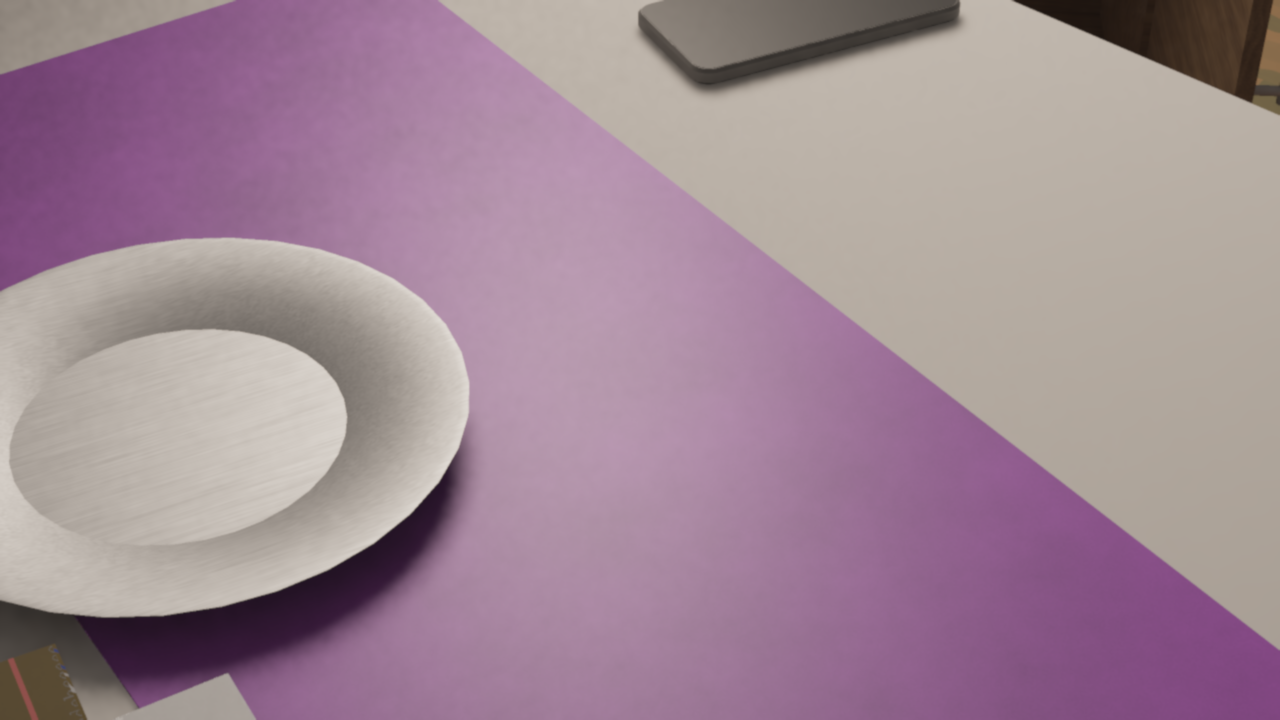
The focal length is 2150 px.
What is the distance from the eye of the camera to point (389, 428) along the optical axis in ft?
2.522

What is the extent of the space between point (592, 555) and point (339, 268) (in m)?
0.179

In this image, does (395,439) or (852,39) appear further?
(852,39)

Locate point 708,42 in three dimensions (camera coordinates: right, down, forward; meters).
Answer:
(0.032, -0.146, 0.990)

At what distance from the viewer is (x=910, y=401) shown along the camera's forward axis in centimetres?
79.7

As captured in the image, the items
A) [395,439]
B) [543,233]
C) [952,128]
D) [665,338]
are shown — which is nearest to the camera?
[395,439]

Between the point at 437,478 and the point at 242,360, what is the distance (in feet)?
0.373

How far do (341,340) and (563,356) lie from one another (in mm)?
84

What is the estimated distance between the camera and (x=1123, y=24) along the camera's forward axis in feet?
6.700

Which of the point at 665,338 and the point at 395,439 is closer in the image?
the point at 395,439

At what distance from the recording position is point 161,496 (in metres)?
0.750

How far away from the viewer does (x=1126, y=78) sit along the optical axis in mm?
980

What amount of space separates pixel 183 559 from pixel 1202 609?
33.9cm

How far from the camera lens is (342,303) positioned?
82.5 cm

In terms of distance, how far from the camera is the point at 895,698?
68.1 centimetres

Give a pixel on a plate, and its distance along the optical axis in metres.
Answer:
(211, 423), 0.781 metres

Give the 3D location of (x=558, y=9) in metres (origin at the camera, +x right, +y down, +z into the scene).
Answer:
(-0.039, -0.168, 1.031)

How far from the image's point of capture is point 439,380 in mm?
785
